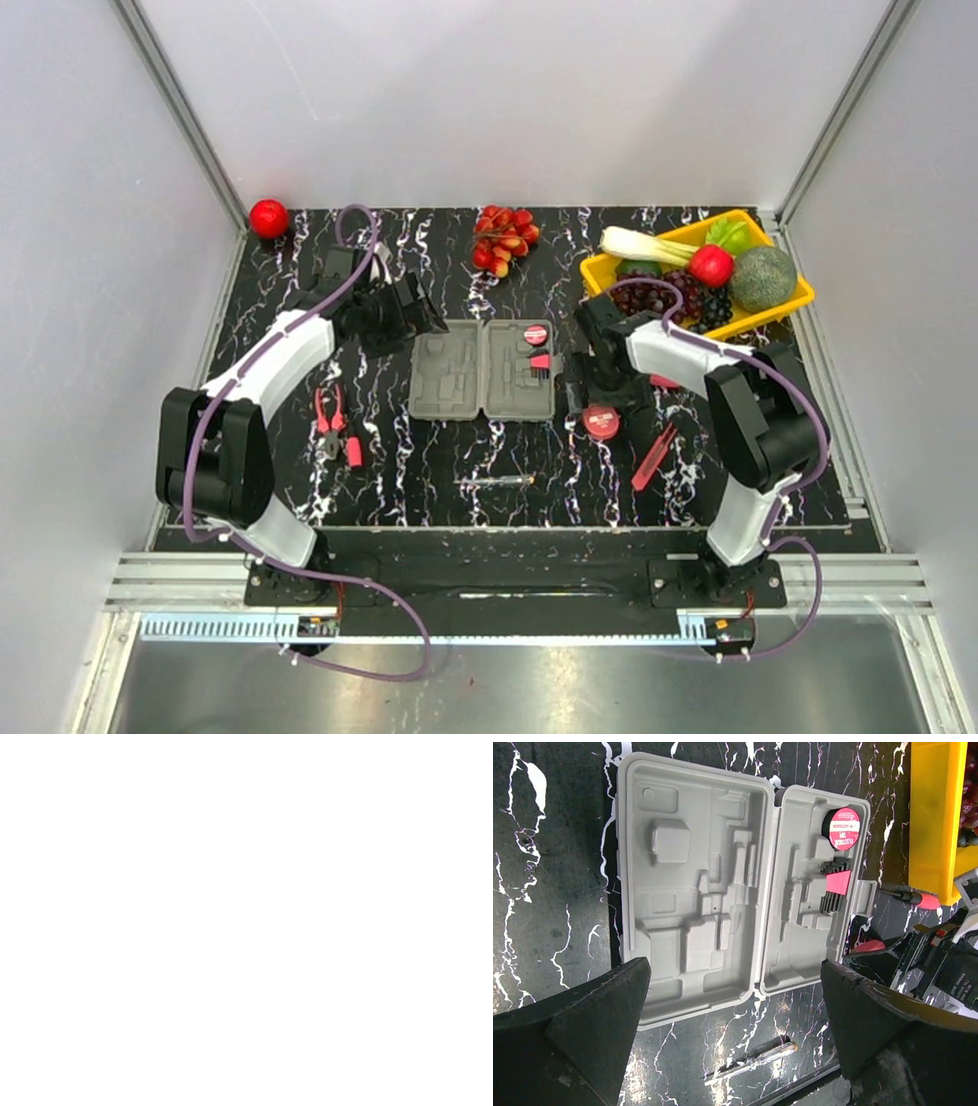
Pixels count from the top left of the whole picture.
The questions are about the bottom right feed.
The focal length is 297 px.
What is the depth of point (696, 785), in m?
0.222
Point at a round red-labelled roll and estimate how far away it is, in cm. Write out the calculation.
Position in the image: (844, 824)
Edge pixels: (838, 849), (842, 807)
Size in the image = √((842 − 838)² + (849 − 807)²) = 42 px
True size ≈ 4.1 cm
Distance = focal length × true size ÷ size in the image = 297 × 4.1 ÷ 42 = 29.0 cm
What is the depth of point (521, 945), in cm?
19.8
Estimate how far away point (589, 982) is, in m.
0.105
